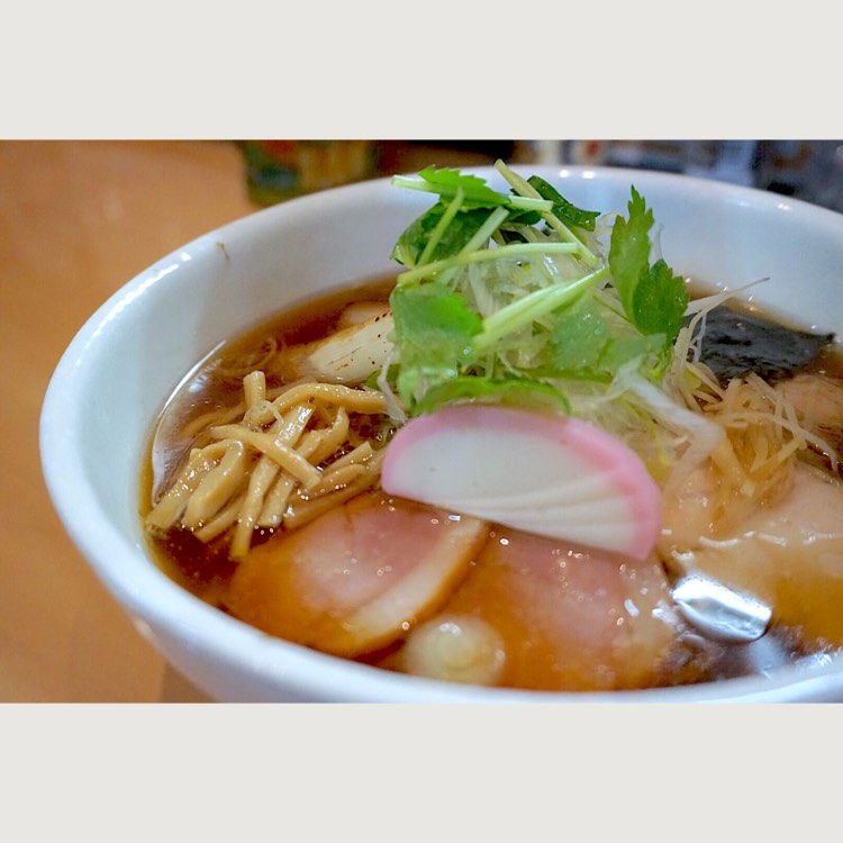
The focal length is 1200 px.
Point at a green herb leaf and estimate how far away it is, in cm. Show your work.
Location: (493, 393)
Endpoints: (426, 392), (564, 396)
Span in the image = sqrt((564 - 426)^2 + (396 - 392)^2) = 138 px
Physical span: about 2.6 cm
Distance = focal length * physical span / span in the image = 1200 * 2.6 / 138 = 22.6 cm
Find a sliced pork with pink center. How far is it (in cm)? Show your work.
Location: (357, 574)
Endpoints: (232, 610), (486, 536)
Span in the image = sqrt((486 - 232)^2 + (610 - 536)^2) = 265 px
Physical span: about 5.1 cm
Distance = focal length * physical span / span in the image = 1200 * 5.1 / 265 = 23.1 cm
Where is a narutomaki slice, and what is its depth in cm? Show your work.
Location: (527, 474)
Endpoints: (390, 443), (660, 508)
Span in the image = sqrt((660 - 390)^2 + (508 - 443)^2) = 278 px
Physical span: about 5.4 cm
Distance = focal length * physical span / span in the image = 1200 * 5.4 / 278 = 23.3 cm
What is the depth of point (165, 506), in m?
0.244
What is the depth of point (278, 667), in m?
0.190
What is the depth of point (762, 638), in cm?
22.6
